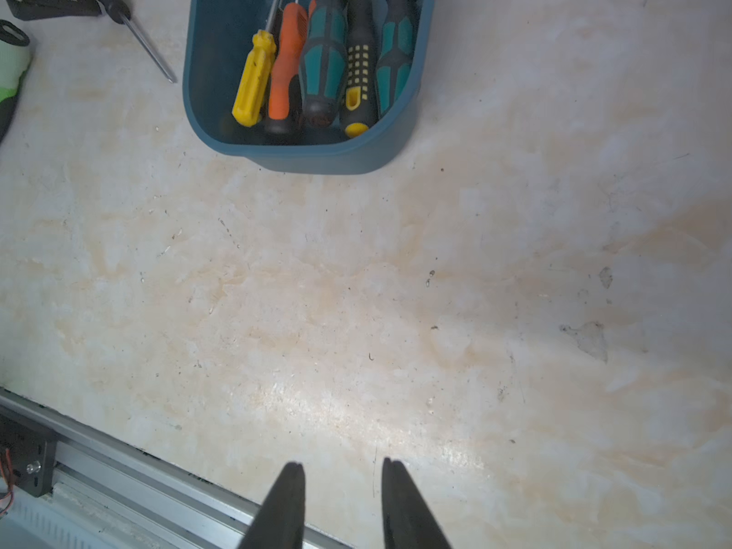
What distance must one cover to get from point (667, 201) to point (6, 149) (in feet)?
2.147

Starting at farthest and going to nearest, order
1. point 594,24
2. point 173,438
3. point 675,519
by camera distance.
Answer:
point 173,438, point 594,24, point 675,519

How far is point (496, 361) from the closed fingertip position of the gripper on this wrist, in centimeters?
15.1

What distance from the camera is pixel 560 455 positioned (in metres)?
0.199

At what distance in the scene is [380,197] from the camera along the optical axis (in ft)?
0.782

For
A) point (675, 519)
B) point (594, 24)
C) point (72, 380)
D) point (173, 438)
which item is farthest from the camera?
point (72, 380)

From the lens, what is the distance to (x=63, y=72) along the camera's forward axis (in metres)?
0.340

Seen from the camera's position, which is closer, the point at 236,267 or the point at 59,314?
the point at 236,267

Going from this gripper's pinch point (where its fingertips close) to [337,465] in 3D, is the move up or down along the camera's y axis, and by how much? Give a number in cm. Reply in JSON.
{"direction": "down", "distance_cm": 8.4}

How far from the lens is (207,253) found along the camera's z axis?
27.6 cm

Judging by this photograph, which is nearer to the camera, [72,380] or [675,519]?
[675,519]

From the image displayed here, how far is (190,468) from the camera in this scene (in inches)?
10.52

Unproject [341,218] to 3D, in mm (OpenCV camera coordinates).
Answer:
(-20, -40, 245)

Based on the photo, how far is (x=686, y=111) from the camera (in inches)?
7.73

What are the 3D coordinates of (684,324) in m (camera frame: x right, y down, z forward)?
(0.182, 0.027, 0.190)

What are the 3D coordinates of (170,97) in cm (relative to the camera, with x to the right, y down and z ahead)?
(-19.3, -16.2, 29.8)

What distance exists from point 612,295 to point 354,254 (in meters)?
0.167

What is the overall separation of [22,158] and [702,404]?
2.172ft

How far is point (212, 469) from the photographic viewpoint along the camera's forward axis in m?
0.261

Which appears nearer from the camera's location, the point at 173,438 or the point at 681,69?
the point at 681,69

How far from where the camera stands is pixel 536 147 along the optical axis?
8.44 inches

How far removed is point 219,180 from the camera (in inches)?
10.92

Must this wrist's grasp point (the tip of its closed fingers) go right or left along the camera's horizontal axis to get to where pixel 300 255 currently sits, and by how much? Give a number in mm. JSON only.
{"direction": "left", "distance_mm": 49}

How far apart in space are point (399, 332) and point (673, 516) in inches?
7.19

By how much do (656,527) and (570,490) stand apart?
45 millimetres

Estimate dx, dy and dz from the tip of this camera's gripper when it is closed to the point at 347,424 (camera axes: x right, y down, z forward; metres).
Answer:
(-0.009, 0.054, 0.141)

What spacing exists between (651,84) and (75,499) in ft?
1.948
